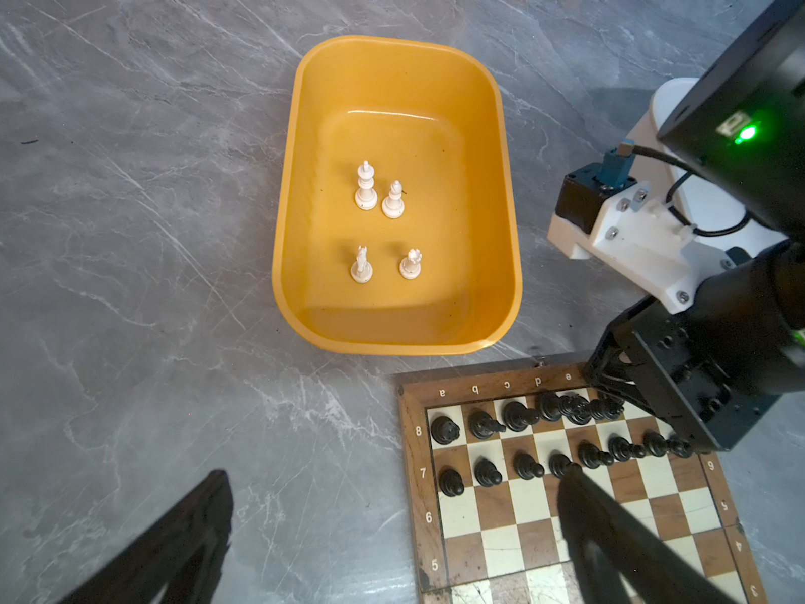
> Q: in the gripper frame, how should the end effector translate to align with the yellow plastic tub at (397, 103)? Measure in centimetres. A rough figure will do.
0 right, 10 up
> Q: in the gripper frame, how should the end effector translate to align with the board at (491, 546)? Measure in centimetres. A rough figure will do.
6 right, 15 down
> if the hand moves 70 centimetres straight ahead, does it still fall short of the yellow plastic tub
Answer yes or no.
no
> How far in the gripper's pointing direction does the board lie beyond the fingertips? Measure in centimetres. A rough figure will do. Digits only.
7
